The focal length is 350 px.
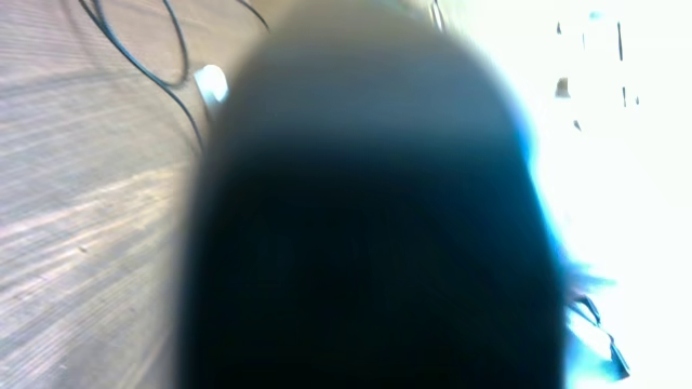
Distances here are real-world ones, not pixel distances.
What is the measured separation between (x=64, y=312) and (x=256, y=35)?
763 mm

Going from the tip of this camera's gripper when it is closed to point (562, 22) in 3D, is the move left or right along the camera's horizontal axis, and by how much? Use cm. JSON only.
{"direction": "right", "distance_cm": 51.7}

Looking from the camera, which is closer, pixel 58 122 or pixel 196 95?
pixel 58 122

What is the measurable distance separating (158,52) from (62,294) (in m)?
0.344

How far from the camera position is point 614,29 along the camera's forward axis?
2.667ft

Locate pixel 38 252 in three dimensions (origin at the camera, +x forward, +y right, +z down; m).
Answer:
(0.275, -0.244, 0.045)

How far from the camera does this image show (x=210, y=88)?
57.3 centimetres

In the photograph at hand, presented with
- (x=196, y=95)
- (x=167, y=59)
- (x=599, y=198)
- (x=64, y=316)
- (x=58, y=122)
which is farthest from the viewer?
(x=599, y=198)

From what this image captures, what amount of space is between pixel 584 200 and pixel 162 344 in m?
1.037

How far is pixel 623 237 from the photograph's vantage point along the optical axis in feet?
3.149

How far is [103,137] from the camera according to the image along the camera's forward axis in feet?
1.185

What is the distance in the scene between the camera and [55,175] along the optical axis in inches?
11.93

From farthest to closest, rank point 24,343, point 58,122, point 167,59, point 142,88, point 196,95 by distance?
point 196,95 > point 167,59 > point 142,88 > point 58,122 > point 24,343

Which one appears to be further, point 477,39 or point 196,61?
point 477,39

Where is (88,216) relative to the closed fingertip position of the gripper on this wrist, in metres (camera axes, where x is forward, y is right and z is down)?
(0.227, -0.239, -0.014)

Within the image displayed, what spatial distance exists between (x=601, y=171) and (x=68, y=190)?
110.8cm

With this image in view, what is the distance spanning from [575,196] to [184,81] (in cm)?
98.7

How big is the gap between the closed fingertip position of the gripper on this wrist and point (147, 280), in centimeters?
35.1

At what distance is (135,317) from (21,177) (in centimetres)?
15.9

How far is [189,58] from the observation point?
55.6cm

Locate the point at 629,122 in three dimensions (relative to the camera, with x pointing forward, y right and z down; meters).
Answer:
(0.869, 0.708, -0.183)

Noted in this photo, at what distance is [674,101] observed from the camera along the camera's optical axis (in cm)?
83.7

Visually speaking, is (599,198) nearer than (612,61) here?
No

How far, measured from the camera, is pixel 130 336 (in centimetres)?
33.3

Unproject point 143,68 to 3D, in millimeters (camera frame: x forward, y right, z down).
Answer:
(446, -260, -163)

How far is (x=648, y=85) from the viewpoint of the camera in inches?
32.91

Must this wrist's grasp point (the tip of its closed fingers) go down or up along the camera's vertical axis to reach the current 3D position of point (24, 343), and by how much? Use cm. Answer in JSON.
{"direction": "down", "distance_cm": 7.3}
